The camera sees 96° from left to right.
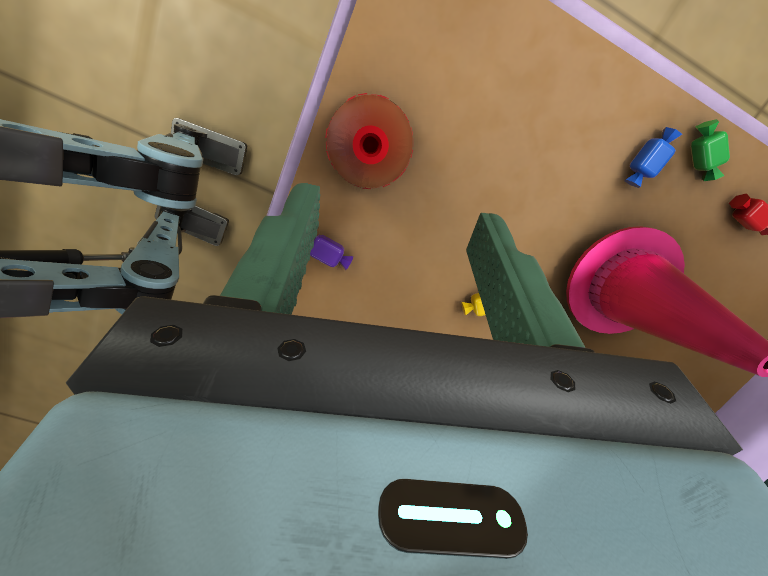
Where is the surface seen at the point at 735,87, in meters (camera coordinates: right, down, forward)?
(0.986, -0.563, 0.973)

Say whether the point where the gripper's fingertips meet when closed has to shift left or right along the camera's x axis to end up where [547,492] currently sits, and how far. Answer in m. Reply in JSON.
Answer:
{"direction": "right", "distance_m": 0.017}

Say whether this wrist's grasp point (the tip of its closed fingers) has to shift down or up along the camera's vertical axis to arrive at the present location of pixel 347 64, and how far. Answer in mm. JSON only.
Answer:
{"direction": "up", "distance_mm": 116}

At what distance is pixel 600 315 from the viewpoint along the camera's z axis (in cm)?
29.0

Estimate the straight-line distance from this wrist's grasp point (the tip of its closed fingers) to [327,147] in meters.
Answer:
0.115

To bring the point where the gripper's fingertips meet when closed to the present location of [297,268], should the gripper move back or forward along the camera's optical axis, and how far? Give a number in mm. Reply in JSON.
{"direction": "back", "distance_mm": 42}

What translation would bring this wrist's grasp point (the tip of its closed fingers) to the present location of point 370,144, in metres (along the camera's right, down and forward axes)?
(-0.012, -0.038, 0.013)

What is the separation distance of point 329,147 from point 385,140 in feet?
0.300

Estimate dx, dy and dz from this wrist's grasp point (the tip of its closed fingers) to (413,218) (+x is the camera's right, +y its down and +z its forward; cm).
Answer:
(1.7, -2.4, 11.8)

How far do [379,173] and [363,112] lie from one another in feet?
0.096

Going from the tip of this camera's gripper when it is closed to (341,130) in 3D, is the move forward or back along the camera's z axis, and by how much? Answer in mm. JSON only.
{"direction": "forward", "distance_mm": 27}

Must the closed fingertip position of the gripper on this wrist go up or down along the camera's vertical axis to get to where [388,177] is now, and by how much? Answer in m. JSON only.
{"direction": "up", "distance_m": 0.038}

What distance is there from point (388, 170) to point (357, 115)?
3.1cm

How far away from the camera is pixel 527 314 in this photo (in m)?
0.100

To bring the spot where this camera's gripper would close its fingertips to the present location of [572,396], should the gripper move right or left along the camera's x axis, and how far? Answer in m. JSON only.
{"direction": "right", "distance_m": 0.028}

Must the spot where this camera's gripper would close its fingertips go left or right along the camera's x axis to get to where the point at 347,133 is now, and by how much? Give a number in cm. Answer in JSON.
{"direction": "left", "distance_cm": 2.3}

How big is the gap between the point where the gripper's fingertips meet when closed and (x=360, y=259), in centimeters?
13.2

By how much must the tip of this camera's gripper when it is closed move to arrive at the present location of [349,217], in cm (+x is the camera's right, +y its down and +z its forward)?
(-3.2, -2.4, 11.6)

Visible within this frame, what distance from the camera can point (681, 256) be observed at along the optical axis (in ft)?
0.891

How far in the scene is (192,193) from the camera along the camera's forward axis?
0.605 m
